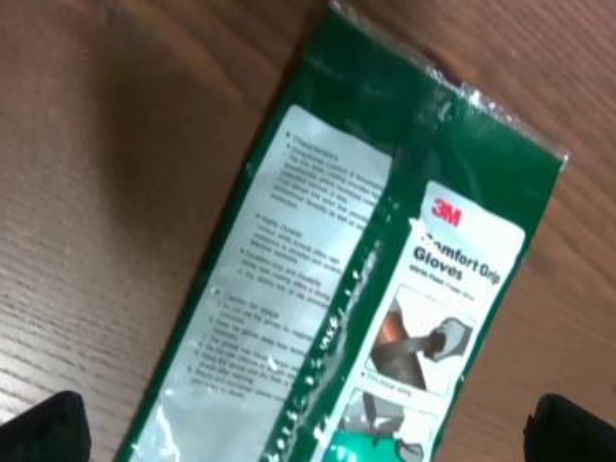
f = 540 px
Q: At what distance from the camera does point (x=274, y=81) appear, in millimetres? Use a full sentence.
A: Measured from the camera, point (x=274, y=81) is 222 millimetres away.
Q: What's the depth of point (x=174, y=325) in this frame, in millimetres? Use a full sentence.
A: Seen from the camera, point (x=174, y=325) lies at a depth of 217 millimetres.
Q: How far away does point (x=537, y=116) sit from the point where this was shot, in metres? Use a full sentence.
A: Point (x=537, y=116) has a depth from the camera of 0.267 metres.
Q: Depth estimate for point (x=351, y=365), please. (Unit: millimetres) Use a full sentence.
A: Point (x=351, y=365) is at a depth of 229 millimetres.
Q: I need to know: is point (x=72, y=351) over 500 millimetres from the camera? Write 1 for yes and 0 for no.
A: 0
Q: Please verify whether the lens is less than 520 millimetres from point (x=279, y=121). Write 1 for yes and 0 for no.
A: 1
